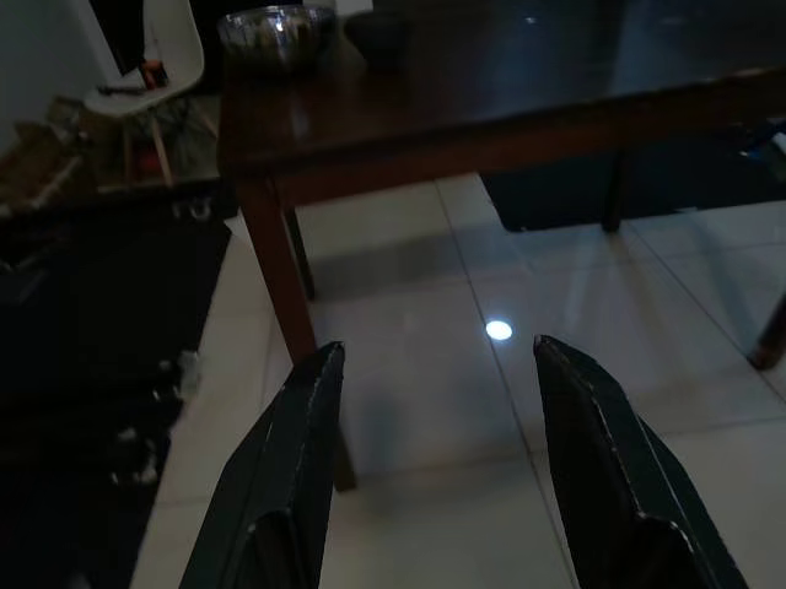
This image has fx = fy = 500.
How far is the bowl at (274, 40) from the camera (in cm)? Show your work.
Actual size ≈ 15.4 cm
Opposite edges: (222, 43), (332, 37)
Size in pixels = √((332 - 222)² + (43 - 37)²) = 110 px
Depth = focal length × actual size / size in pixels = 500 × 15.4 / 110 = 70.0 cm
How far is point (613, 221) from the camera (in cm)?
144.5
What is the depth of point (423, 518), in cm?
83.0
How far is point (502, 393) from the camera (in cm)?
102.2
